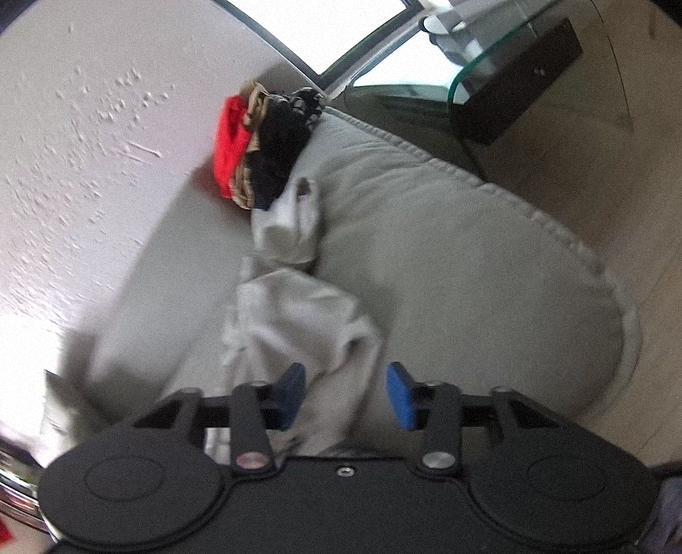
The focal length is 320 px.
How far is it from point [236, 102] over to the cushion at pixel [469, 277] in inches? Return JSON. {"answer_in": 21.1}
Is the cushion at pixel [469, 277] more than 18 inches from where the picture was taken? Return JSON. {"answer": false}
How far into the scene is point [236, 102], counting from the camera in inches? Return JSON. {"answer_in": 19.3}
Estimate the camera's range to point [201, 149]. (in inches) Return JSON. {"answer_in": 27.8}
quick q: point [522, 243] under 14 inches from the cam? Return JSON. {"answer": true}
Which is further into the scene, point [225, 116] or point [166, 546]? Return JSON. {"answer": "point [225, 116]"}
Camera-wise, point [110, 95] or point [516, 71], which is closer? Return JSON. {"answer": "point [516, 71]"}
